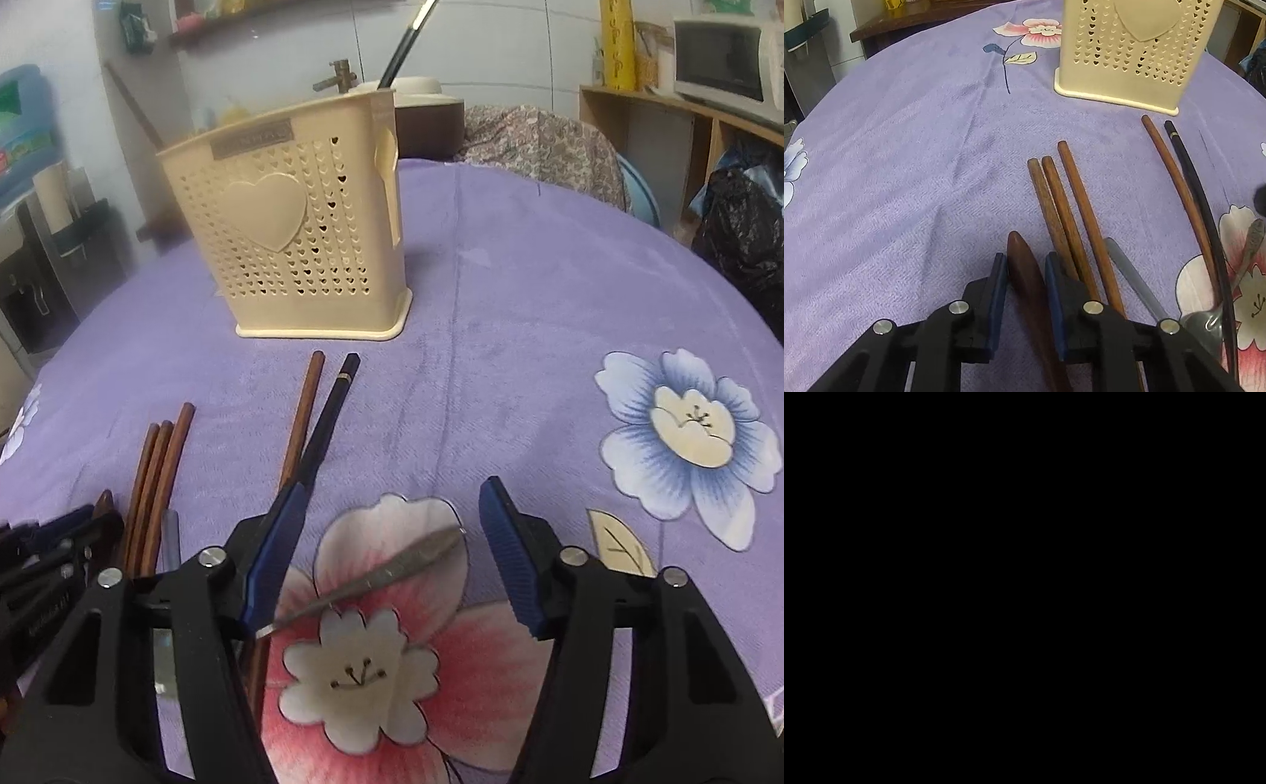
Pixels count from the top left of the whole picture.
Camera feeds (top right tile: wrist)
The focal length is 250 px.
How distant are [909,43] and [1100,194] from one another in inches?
14.89

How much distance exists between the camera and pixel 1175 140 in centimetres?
18.5

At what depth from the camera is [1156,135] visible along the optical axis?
0.617 feet

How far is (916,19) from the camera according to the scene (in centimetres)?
55.2

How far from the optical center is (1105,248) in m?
0.132

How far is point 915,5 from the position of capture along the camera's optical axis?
0.632m

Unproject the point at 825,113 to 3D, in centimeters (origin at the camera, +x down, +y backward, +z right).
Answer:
(-9.6, -21.6, -23.4)

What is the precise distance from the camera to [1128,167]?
17.1 cm

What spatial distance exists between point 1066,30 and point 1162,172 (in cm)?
13.7

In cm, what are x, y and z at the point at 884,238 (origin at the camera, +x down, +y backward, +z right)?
(2.5, -13.2, -8.4)

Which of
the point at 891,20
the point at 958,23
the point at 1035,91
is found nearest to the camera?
the point at 1035,91

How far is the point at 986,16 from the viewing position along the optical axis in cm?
37.9

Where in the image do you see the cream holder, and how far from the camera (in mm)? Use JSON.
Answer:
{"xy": [1138, 32], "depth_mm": 157}

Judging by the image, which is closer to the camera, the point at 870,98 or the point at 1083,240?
the point at 1083,240

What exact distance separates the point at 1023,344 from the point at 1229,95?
416 millimetres

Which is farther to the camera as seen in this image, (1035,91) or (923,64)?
(923,64)

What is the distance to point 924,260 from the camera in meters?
0.126

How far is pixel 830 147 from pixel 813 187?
47mm
